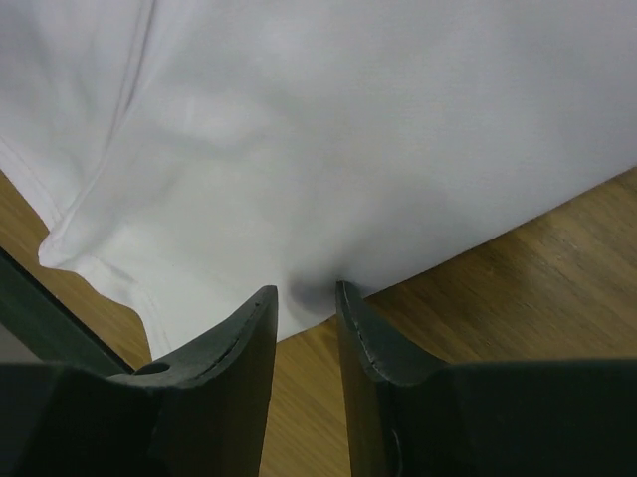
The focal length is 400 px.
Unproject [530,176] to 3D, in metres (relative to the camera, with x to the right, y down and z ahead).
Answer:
(0.054, -0.017, 0.100)

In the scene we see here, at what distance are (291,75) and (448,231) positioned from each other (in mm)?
64

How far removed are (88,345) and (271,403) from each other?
155mm

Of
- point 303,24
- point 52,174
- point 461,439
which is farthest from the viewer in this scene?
point 52,174

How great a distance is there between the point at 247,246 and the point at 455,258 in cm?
7.9

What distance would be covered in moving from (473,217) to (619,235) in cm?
3.5

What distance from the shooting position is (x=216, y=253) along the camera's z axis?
16.6cm

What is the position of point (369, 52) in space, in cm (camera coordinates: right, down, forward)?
(1.3, -4.8, 10.0)

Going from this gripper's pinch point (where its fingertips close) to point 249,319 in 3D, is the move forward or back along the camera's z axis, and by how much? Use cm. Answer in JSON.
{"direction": "back", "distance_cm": 4.4}

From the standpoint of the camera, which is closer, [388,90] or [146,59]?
[388,90]

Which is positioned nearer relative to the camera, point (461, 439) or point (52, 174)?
point (461, 439)

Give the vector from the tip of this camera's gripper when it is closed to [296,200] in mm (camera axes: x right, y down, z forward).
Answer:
(-3, -33, -14)

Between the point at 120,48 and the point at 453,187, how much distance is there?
0.384 ft

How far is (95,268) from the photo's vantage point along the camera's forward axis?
0.689ft

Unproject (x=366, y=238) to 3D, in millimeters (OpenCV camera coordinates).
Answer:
(15, -1, 130)

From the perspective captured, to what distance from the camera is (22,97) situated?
0.166m

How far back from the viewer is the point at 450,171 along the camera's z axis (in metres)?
0.108

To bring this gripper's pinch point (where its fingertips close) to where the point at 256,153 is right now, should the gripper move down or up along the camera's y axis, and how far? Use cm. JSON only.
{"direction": "up", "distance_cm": 4.9}

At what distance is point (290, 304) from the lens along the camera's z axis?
0.162 meters

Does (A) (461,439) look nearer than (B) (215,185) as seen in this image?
Yes

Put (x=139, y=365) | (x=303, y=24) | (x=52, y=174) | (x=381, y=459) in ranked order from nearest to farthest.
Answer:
(x=381, y=459) < (x=303, y=24) < (x=52, y=174) < (x=139, y=365)

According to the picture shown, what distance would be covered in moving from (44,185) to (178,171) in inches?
3.78

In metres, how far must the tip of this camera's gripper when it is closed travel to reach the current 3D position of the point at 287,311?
0.021

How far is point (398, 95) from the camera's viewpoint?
103 mm

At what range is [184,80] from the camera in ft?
0.413

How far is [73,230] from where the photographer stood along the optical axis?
0.195 metres

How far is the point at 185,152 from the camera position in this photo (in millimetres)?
142
